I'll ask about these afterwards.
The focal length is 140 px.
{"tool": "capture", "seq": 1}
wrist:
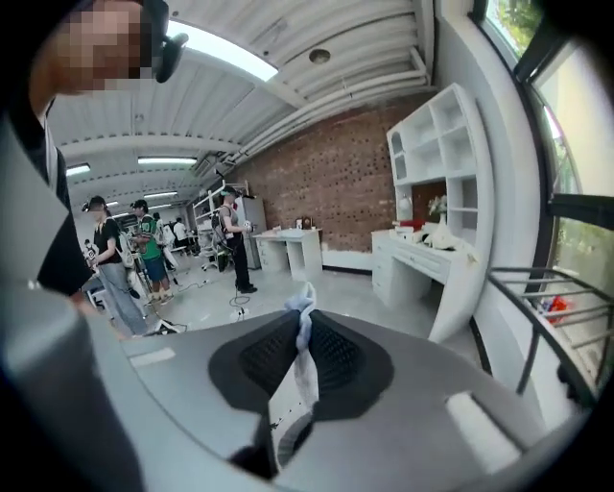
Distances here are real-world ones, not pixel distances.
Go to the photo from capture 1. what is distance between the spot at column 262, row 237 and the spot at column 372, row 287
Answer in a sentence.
My estimate is 2.00 m.
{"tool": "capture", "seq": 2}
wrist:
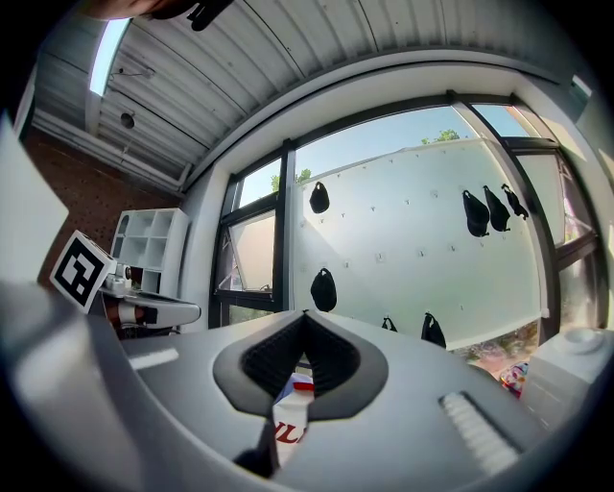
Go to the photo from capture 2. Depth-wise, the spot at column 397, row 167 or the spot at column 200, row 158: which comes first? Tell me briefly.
Should be the spot at column 397, row 167.
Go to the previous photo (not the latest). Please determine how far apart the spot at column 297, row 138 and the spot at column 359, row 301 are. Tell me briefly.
Estimated: 2.90 m.
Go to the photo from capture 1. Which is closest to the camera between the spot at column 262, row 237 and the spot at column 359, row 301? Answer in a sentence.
That's the spot at column 359, row 301.
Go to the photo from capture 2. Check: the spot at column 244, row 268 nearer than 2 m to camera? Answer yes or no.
Yes
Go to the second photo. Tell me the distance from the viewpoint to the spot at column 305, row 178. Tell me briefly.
Roughly 1.20 m from the viewpoint.
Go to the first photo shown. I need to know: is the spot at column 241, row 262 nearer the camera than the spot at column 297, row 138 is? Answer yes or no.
Yes
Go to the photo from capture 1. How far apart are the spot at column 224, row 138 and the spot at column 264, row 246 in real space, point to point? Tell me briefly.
2.64 m or so.
